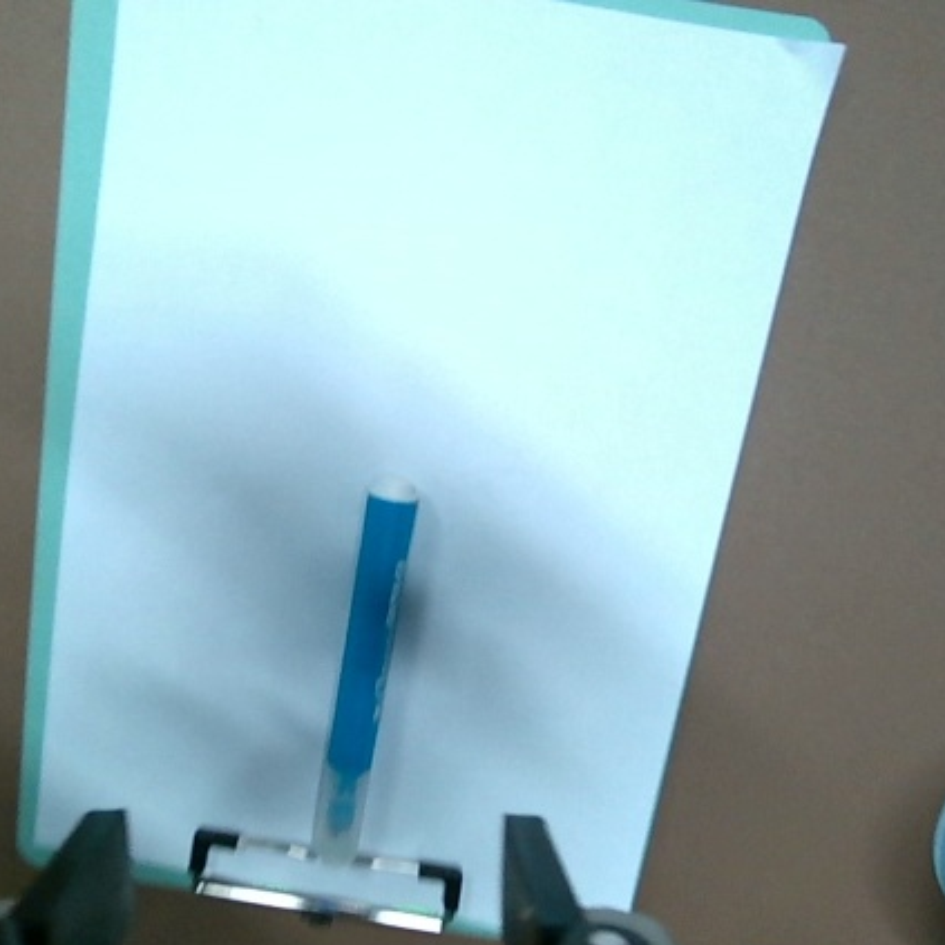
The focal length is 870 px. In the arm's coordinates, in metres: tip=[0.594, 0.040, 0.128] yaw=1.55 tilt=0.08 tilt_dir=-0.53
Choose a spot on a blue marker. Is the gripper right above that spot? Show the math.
Blue marker: at (369, 648)
Going straight down, the gripper lands at: (354, 658)
Error right in the image ~ 0.005 m
Error up in the image ~ 0.003 m
Image right, in the arm's axes = (cos(yaw), sin(yaw)) = (cos(1.55), sin(1.55)) = (0.021, 1.000)
Image up, in the arm's axes = (-sin(yaw), cos(yaw)) = (-1.000, 0.021)
Move = error right * image right + error up * image up = 0.005 * (0.021, 1.000) + 0.003 * (-1.000, 0.021) = (-0.003, 0.005) m
Goal = tip + move = (0.594, 0.040) + (-0.003, 0.005) = (0.591, 0.045) m
Length of the move = sqrt((-0.003)**2 + 0.005**2) = 0.006 m
Lined up (within 0.02 m)? 0.006 < 0.02, so yes
